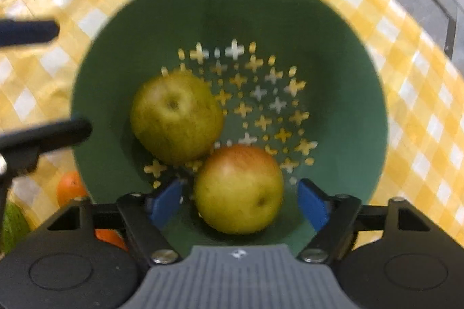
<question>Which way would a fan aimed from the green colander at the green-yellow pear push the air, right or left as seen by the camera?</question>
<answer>left</answer>
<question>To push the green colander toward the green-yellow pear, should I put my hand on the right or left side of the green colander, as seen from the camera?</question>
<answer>right</answer>
